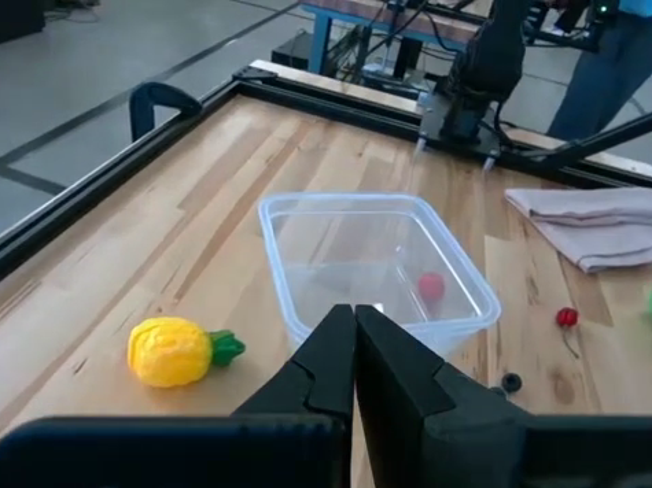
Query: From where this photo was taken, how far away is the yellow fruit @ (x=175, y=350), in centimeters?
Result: 29.6 cm or so.
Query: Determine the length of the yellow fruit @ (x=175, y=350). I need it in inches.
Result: I make the yellow fruit @ (x=175, y=350) about 3.1 in.
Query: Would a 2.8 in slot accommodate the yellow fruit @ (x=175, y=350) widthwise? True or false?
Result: True.
